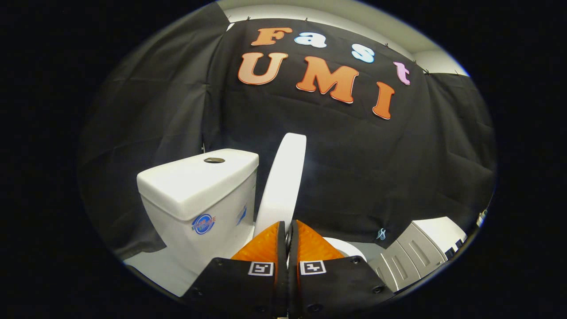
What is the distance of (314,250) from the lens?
0.285 feet

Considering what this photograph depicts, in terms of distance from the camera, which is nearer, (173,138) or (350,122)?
(173,138)

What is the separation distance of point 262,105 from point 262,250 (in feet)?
3.150

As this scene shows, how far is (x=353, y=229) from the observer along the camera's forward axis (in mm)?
1063

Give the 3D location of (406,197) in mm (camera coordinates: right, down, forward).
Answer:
(1070, 333, 949)

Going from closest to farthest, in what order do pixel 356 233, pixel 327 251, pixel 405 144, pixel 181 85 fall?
pixel 327 251 → pixel 181 85 → pixel 405 144 → pixel 356 233

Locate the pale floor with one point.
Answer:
[155, 270]

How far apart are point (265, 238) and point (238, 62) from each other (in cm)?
126.0

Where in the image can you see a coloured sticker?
(203, 223)

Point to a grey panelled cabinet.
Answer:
[416,257]

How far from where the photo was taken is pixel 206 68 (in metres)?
0.715

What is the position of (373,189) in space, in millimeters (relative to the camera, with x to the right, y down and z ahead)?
(662, 214, 964)

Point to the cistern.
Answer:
(199, 186)

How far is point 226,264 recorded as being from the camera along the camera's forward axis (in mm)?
60

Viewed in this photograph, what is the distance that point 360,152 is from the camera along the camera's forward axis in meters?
0.902

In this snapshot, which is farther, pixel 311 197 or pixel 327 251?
pixel 311 197

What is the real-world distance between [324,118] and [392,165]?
0.668 m

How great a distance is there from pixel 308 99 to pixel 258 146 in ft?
1.606

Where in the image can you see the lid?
(283, 177)

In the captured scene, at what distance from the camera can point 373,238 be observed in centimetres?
107.4

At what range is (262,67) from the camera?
0.794 meters

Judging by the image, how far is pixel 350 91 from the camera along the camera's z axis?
2.599 feet

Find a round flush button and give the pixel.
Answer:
(214, 160)
